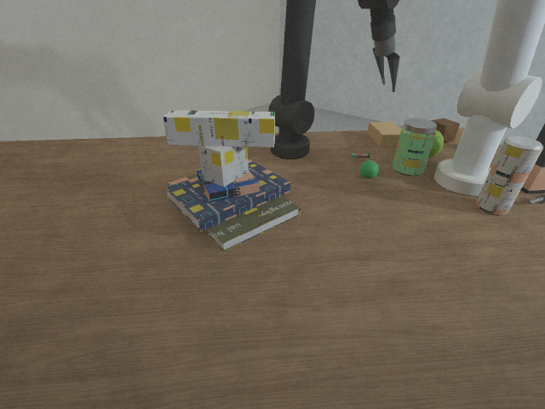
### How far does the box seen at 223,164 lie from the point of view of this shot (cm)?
Its depth is about 48.2 cm.

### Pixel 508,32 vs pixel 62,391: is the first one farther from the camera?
Yes.

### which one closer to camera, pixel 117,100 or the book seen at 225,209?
Closer: the book seen at 225,209

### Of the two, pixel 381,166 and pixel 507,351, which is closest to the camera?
That's pixel 507,351.

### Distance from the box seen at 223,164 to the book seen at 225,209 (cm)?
roughly 7.4 cm

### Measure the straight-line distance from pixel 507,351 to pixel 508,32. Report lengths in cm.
approx 44.8 cm

